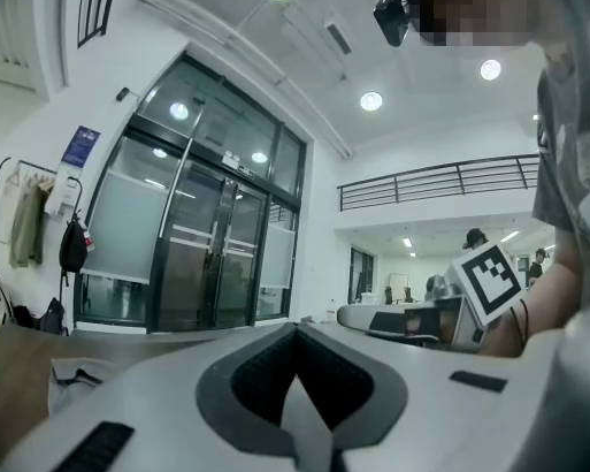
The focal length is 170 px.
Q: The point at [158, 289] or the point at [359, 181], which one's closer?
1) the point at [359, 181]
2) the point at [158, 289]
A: 2
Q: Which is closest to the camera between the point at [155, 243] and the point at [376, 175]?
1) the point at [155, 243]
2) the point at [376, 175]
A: 1
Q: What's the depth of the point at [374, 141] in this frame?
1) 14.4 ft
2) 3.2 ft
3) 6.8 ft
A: 1
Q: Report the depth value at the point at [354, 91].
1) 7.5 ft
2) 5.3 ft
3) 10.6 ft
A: 3
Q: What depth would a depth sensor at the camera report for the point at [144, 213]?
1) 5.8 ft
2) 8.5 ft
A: 1
